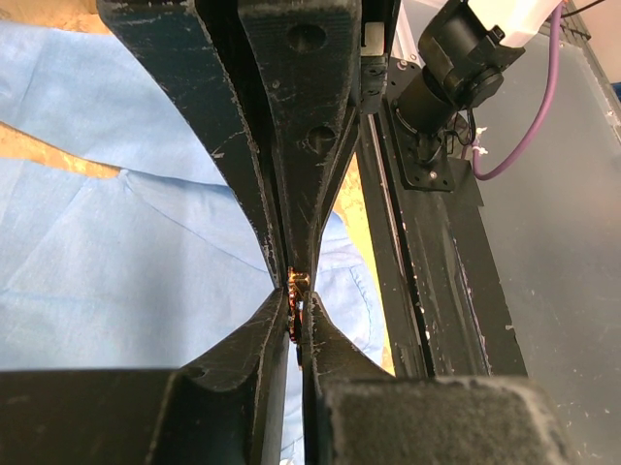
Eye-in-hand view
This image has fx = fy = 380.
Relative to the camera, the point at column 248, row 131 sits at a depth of 11 cm.
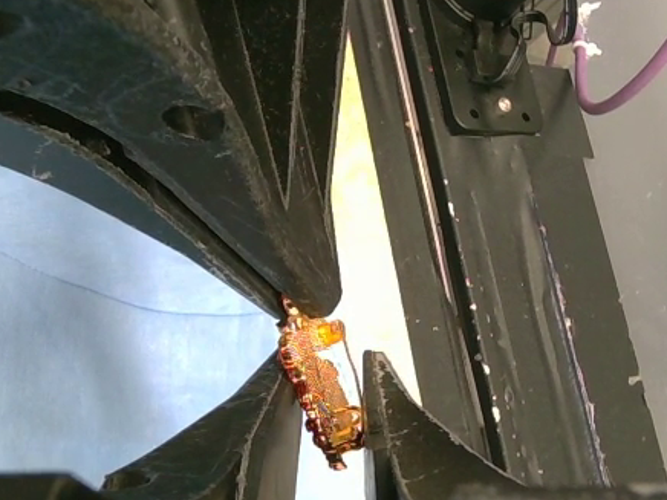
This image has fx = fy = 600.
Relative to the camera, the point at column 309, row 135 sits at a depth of 14 cm.
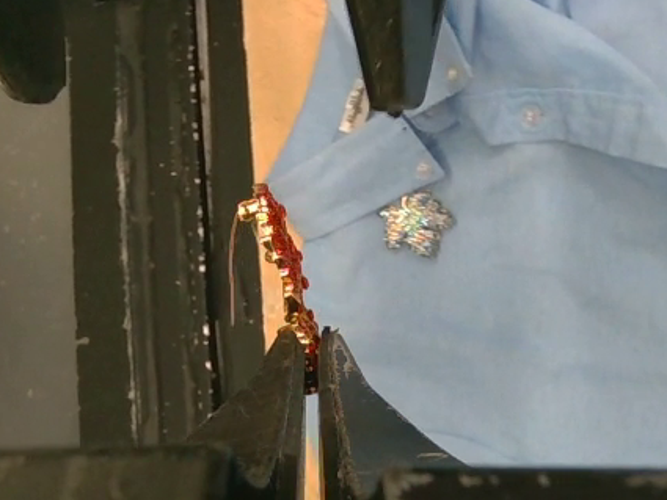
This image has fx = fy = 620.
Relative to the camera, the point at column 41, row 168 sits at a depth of 47 cm.
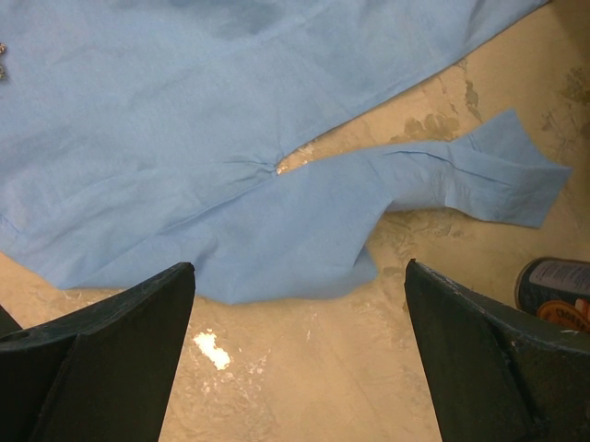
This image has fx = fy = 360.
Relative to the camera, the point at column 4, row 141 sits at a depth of 28 cm.
